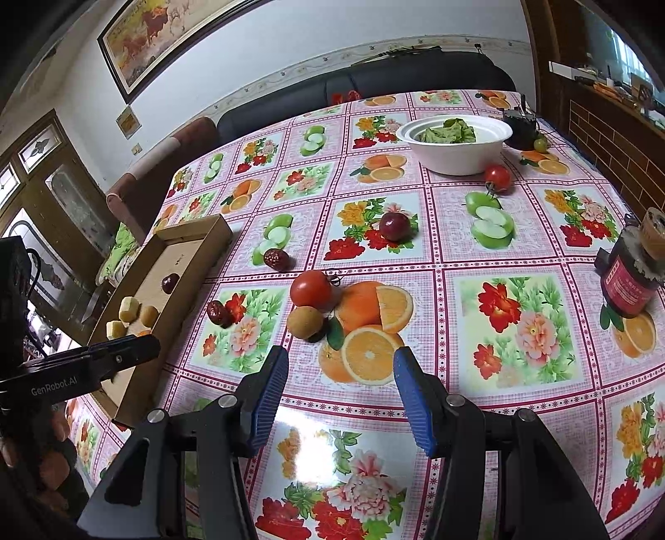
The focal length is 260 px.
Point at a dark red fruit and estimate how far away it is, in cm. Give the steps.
Location: (393, 227)
Edge pixels: (379, 232), (410, 221)
Apparent size = √((410 - 379)² + (232 - 221)²) = 33 px
Real size ≈ 3.1 cm
Distance = focal length × real size / apparent size = 260 × 3.1 / 33 = 24.4 cm
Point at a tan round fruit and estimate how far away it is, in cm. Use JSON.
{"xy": [306, 322], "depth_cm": 19.1}
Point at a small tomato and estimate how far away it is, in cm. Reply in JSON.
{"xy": [497, 176], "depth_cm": 22.0}
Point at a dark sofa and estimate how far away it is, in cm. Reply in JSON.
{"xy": [415, 79], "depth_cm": 97.6}
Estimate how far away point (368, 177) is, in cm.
31.9
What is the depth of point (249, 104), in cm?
129.8
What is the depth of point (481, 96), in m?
0.354
